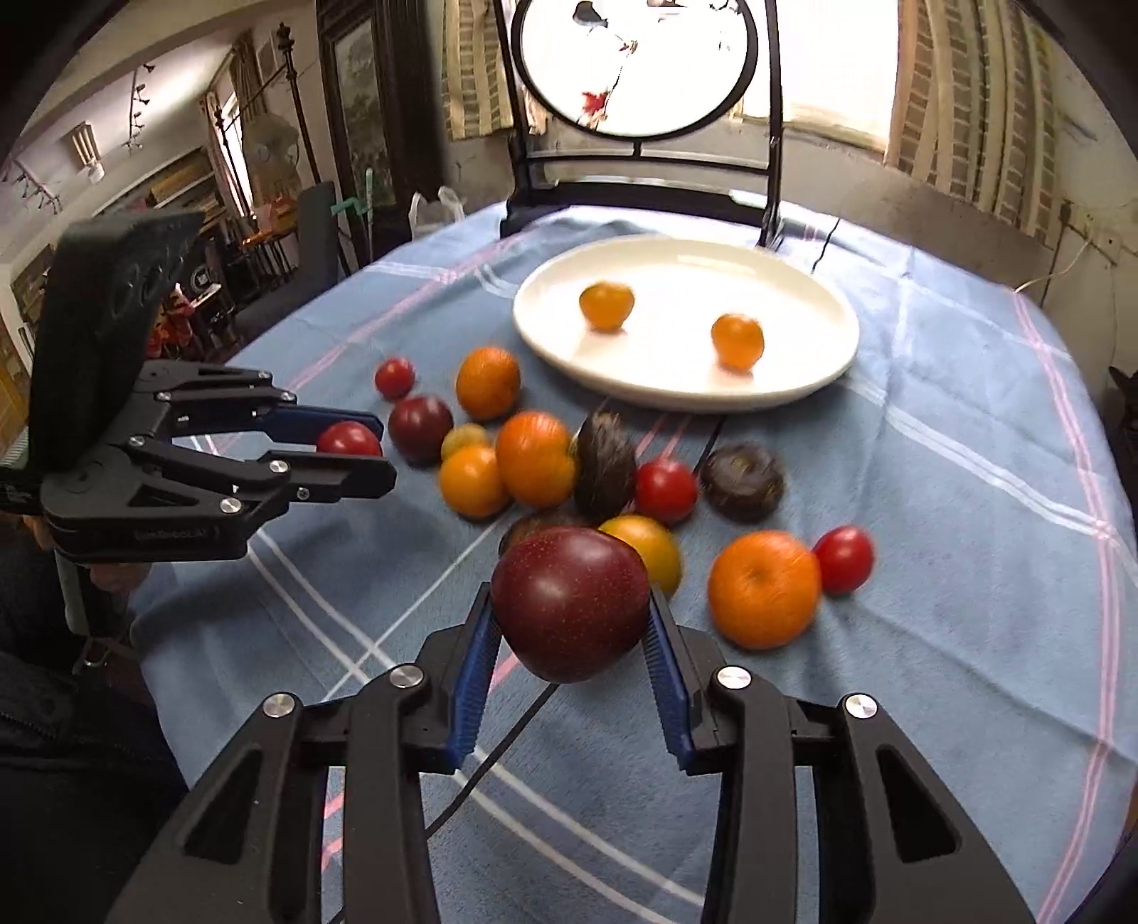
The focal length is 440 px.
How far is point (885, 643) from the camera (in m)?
0.146
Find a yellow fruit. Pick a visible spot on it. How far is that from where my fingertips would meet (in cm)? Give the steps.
Where the fingertips would meet: at (575, 604), depth ≈ 12.9 cm
Yellow fruit: at (658, 546), depth ≈ 15.9 cm
Ahead = object depth - fingertip depth = 15.9 - 12.9 = 3.0 cm
Right of the fingertips ≈ 3.1 cm
Down from the fingertips ≈ -1.3 cm
Straight-line distance = √(ahead² + right² + down²) = √(3.0² + 3.1² + (-1.3)²) = 4.5 cm
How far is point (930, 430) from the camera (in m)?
0.225
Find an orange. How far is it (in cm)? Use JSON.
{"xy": [764, 582], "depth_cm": 14.3}
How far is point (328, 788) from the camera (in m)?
0.123
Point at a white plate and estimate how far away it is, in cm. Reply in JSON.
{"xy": [661, 364], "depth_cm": 27.9}
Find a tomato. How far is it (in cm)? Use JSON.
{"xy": [843, 553], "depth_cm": 15.5}
